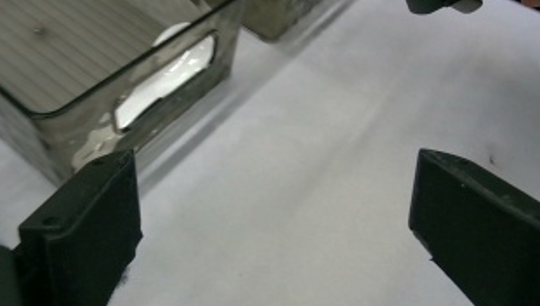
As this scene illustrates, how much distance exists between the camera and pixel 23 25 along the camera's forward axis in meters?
0.269

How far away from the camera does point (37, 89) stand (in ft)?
0.787

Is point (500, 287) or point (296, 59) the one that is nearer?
point (500, 287)

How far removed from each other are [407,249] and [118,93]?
190 mm

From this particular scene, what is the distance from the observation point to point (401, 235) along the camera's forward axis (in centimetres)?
24.3

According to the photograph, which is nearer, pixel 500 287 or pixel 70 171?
pixel 500 287

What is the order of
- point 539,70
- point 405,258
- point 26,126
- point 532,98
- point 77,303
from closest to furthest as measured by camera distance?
point 77,303 < point 26,126 < point 405,258 < point 532,98 < point 539,70

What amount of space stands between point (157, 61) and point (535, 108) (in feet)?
1.094

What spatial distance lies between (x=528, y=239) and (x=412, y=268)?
0.580ft

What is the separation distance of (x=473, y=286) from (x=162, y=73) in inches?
6.74

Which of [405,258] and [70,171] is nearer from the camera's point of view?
[70,171]

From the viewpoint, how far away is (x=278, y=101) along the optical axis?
285 millimetres

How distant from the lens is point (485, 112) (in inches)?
12.96

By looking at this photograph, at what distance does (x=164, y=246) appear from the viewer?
20.6 centimetres

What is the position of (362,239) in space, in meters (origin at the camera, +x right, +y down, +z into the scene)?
(0.056, 0.052, 0.235)

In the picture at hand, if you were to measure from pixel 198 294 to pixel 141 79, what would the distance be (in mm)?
115

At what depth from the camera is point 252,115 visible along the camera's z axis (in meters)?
0.271

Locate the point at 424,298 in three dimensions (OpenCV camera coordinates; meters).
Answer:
(0.088, 0.083, 0.223)

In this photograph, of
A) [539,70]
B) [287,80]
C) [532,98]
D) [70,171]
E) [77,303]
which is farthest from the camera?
[539,70]

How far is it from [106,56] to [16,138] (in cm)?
10.1

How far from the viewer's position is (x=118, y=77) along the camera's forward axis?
0.169 metres

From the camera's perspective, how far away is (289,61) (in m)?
0.312

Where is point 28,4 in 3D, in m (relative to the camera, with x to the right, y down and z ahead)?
(-0.192, -0.118, 0.283)
